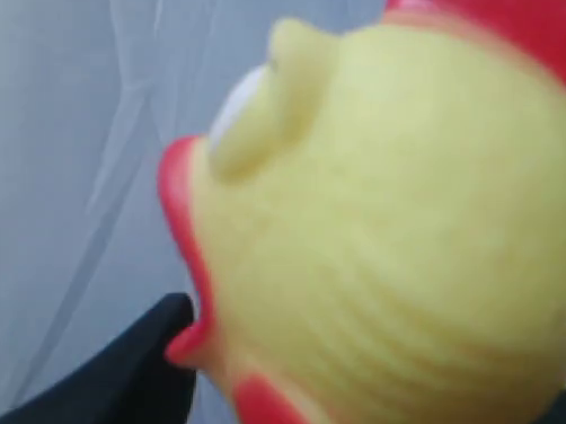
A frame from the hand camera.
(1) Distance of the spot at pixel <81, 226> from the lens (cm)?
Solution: 38.0 cm
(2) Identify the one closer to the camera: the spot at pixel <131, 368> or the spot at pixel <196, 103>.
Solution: The spot at pixel <131, 368>
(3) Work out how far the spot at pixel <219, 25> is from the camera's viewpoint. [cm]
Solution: 46.1 cm
